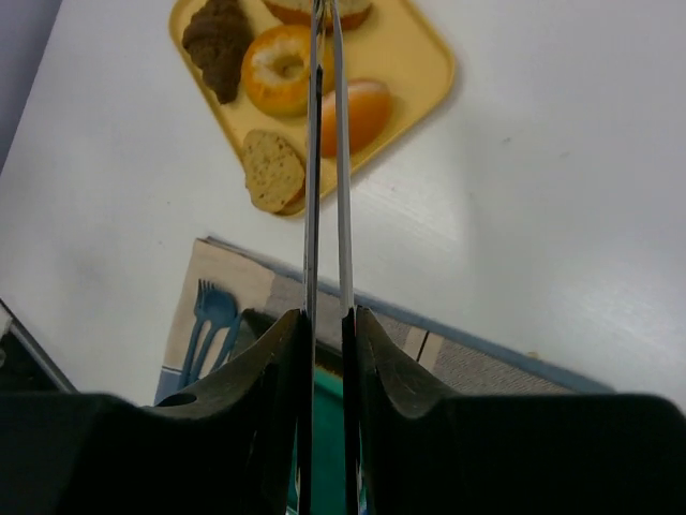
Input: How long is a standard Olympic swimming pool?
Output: 50 metres
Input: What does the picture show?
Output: A gripper points over a white table holding a yellow tray of bread and pastries, with blue utensils on a striped cloth.
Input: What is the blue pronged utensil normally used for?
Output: Picking up food to eat
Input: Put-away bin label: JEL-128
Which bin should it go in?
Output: JEL-128
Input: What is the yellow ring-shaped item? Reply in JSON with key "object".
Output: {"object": "bagel"}
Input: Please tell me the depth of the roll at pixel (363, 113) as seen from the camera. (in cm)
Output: 34.7
